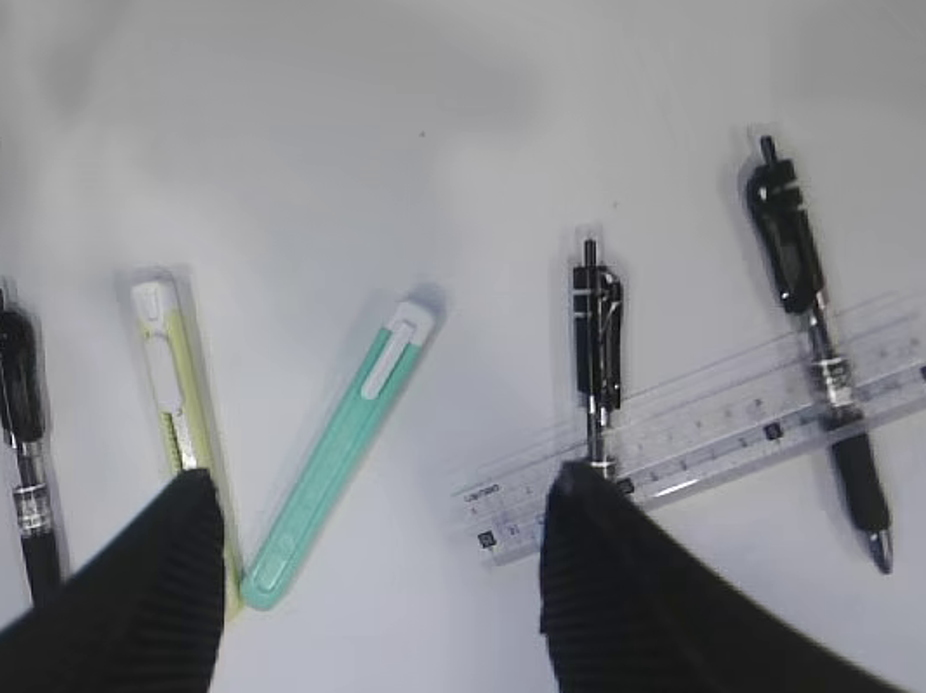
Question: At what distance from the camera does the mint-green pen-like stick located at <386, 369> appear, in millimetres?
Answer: 293 millimetres

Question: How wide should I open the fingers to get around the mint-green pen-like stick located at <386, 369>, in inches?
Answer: 0.6 inches

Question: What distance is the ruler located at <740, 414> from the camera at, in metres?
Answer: 0.278 metres

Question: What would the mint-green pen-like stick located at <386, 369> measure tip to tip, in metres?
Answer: 0.127 metres

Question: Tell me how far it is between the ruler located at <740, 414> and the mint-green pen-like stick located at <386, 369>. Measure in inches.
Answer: 4.6 inches

